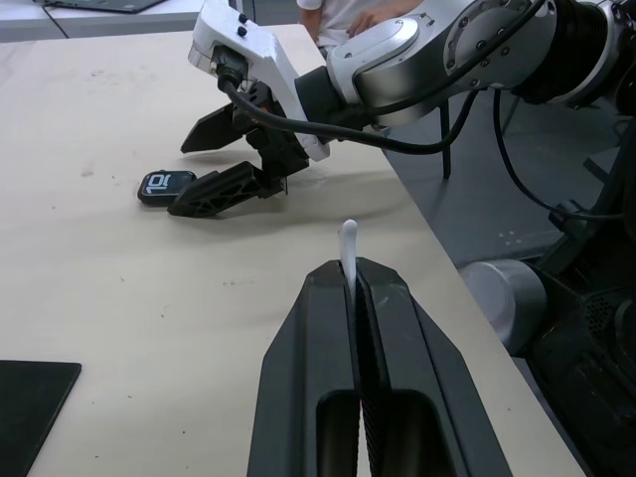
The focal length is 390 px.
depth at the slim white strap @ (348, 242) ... 9cm.
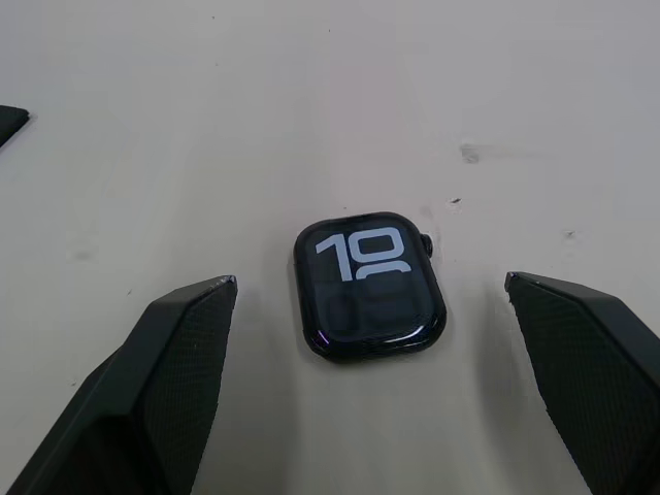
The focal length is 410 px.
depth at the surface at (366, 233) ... 11cm.
